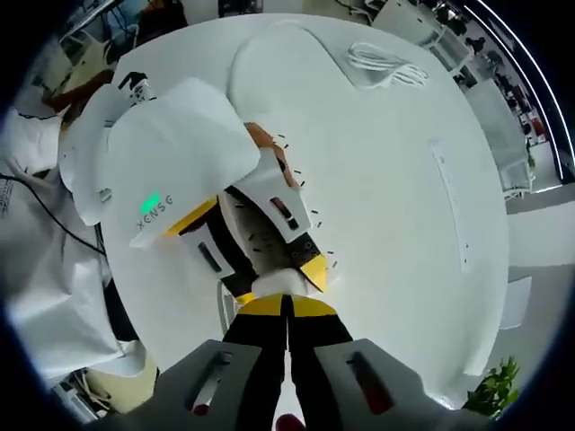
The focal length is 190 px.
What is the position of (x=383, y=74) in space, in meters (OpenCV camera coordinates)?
(0.176, -0.257, 0.247)

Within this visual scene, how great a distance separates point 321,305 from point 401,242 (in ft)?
0.686

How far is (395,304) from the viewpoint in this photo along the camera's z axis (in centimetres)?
22.6

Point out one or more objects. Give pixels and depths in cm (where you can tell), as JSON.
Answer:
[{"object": "long white desk", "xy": [396, 206], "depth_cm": 24.4}, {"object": "cable-tray lid", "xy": [455, 205]}, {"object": "charger", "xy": [271, 284], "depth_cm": 13.9}, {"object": "tied coil", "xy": [386, 62]}, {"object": "green plant", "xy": [490, 387]}, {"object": "strip", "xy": [302, 184]}]

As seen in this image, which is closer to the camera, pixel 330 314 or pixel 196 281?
pixel 330 314

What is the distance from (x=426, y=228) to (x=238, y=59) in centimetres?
41.7

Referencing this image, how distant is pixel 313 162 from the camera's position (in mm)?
226

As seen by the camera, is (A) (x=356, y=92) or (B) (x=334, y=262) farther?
(A) (x=356, y=92)

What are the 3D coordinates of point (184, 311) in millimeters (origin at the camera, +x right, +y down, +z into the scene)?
(-120, 113, 177)

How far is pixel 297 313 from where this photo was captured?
0.083 m

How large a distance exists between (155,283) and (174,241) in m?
0.059

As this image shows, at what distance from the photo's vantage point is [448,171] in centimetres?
28.8

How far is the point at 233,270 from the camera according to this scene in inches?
5.53

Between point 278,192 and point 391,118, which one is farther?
point 391,118

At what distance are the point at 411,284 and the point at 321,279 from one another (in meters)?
0.195

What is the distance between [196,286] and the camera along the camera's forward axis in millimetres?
184

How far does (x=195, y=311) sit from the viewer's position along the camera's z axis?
0.180 m

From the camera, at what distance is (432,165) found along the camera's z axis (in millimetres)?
276
